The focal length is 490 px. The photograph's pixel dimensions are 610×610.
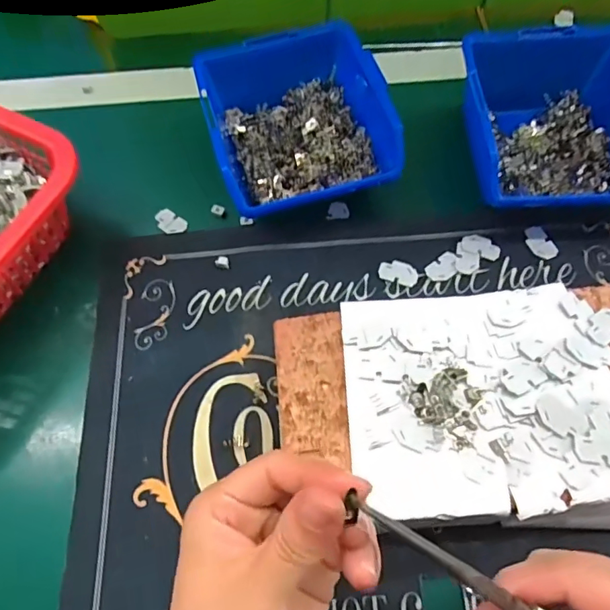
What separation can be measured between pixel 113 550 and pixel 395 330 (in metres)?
0.20

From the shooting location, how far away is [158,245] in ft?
1.18

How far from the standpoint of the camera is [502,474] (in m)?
0.24

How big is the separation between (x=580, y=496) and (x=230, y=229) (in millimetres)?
269

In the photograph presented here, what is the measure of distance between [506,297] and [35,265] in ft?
1.00

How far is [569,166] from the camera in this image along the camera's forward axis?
0.35m

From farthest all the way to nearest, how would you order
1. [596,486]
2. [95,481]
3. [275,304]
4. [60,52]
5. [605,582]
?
[60,52] > [275,304] > [95,481] > [596,486] > [605,582]

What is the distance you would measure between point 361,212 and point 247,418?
172mm

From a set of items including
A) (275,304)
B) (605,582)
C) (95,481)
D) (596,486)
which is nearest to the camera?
(605,582)

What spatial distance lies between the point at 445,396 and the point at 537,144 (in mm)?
230

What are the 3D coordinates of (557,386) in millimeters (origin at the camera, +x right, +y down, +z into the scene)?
(130, 42, 254)

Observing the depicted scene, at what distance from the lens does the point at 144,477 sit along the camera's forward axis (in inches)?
11.36

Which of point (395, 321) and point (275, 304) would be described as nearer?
point (395, 321)

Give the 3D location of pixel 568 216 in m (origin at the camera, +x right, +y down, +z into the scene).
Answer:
(0.190, -0.064, 0.353)

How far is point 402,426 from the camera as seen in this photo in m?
0.25

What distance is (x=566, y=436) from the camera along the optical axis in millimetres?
241

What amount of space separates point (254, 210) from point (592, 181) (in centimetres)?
23.9

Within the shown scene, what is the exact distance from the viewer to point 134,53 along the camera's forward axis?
491mm

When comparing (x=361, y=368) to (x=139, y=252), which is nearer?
(x=361, y=368)

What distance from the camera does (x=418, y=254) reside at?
341 millimetres

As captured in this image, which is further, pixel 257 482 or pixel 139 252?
pixel 139 252

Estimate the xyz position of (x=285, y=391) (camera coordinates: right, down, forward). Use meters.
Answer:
(-0.010, 0.046, 0.262)

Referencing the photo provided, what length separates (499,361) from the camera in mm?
259
